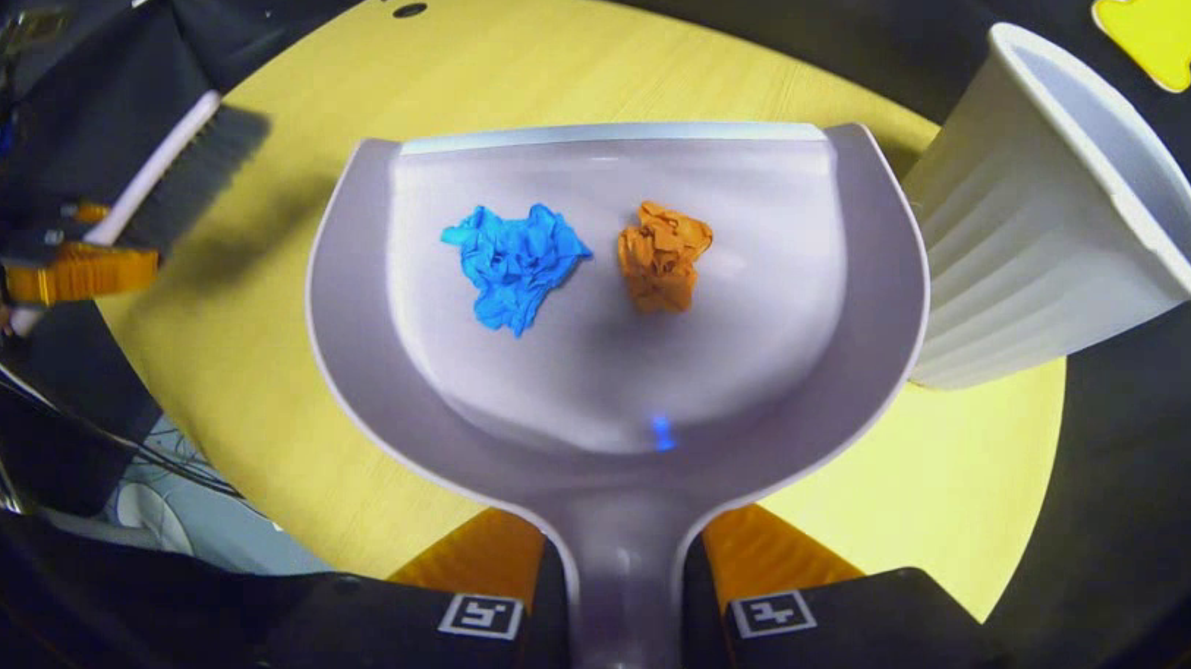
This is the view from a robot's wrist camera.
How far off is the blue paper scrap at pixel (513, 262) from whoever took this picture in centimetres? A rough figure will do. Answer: about 16 centimeters
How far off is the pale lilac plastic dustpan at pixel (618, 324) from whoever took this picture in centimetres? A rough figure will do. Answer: about 16 centimeters
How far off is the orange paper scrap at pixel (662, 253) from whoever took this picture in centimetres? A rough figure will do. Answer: about 16 centimeters
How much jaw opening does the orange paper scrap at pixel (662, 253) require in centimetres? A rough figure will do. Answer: about 3 centimeters
